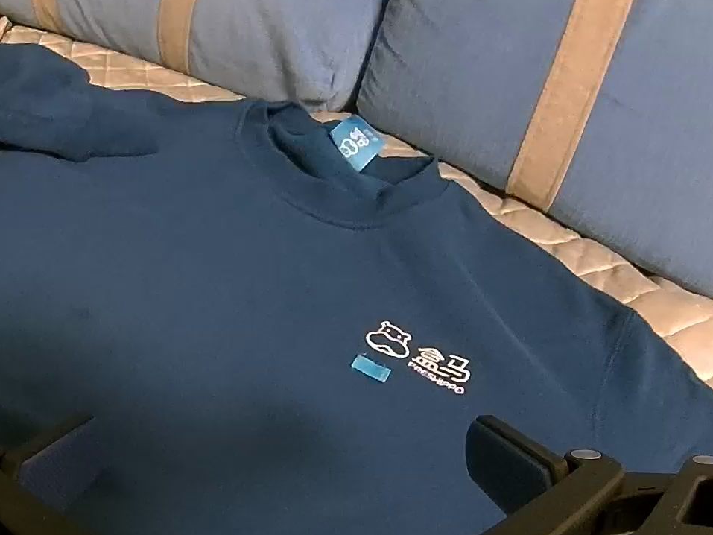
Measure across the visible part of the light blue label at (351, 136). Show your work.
Physical span ≈ 3.9 cm
Edges: (338, 123), (373, 159)
Span in pixels = √((373 − 338)² + (159 − 123)²) = 50 px
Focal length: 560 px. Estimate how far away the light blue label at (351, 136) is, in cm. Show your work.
Distance from the camera = focal length × physical span ÷ span in pixels = 560 × 3.9 ÷ 50 = 43.7 cm
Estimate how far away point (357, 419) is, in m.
0.266
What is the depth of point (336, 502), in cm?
22.6
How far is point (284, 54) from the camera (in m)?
0.493
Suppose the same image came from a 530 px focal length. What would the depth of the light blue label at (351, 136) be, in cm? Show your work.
Distance from the camera = focal length × physical span ÷ span in pixels = 530 × 3.9 ÷ 50 = 41.3 cm
